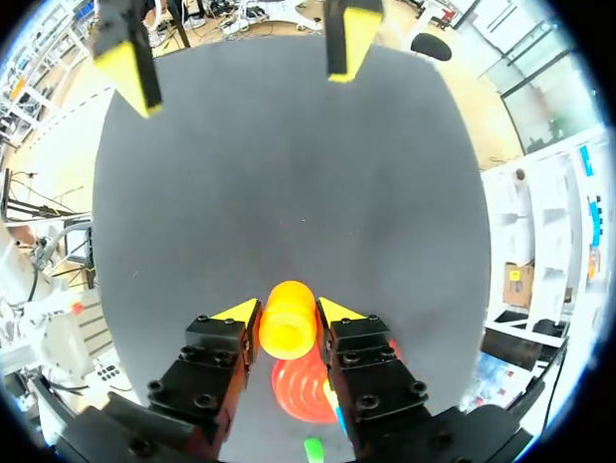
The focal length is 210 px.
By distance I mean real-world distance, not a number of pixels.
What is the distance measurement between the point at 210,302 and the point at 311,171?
196mm

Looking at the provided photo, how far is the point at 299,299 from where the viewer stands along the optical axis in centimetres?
10.1

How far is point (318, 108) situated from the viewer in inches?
9.79

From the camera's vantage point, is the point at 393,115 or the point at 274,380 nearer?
the point at 274,380

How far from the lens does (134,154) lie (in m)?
0.20

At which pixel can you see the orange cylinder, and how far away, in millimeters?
(288, 327), 84 millimeters

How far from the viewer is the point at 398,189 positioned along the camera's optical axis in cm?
26.2

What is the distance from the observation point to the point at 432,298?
26.7 cm

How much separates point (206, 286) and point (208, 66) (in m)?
0.33

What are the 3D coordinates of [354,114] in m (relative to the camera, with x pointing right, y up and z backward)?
(0.068, 0.163, -0.257)

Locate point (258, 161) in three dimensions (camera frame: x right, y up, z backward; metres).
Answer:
(-0.058, 0.082, -0.234)

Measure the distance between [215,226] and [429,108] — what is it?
1.298 ft

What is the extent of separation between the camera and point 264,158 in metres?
0.23

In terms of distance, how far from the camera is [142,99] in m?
0.05

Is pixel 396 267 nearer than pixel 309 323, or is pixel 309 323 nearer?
pixel 309 323

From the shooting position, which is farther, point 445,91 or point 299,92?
point 445,91

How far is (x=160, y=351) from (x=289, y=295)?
0.25 metres

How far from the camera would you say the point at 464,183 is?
287 mm
